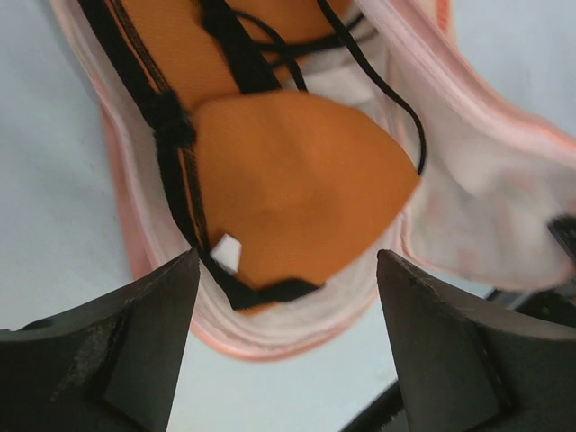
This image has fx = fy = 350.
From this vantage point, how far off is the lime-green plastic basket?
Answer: I can't spot any lime-green plastic basket.
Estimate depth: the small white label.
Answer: About 19.2 centimeters
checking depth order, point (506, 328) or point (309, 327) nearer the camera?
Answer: Point (506, 328)
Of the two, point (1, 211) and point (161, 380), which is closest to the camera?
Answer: Point (161, 380)
